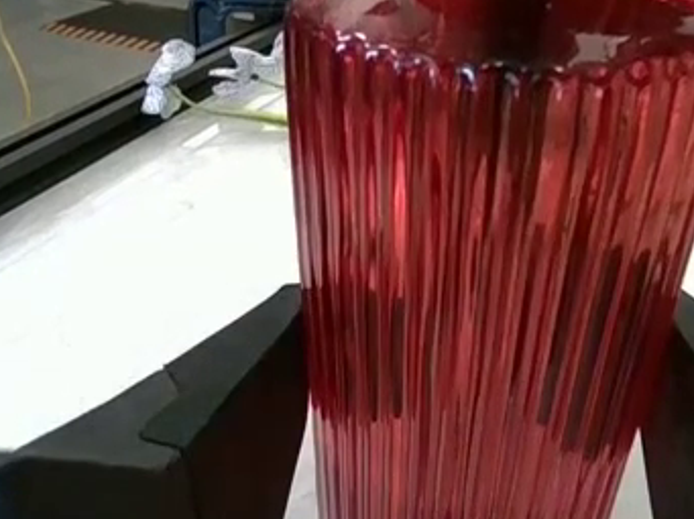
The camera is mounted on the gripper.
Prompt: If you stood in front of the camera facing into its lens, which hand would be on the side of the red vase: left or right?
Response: left

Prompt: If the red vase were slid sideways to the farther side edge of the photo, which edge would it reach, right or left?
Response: left

